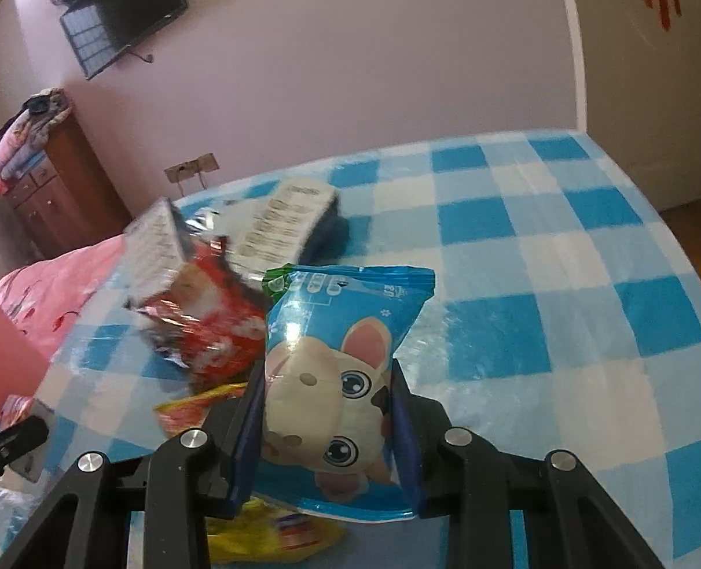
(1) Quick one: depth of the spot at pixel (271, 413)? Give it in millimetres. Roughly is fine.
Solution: 94 mm
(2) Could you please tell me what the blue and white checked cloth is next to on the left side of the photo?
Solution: The checked cloth is next to something pink that looks like bedding.
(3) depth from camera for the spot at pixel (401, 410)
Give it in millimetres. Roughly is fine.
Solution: 90 mm
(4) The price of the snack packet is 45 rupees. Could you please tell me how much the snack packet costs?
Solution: 45 rupees
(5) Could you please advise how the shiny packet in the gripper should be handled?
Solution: Grip it gently to avoid crushing it.
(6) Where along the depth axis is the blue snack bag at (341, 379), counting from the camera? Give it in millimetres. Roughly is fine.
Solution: 99 mm
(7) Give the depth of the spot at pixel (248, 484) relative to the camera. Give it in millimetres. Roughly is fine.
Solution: 73 mm
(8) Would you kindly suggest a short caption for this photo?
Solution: Gripper holding a cartoon-animal snack packet
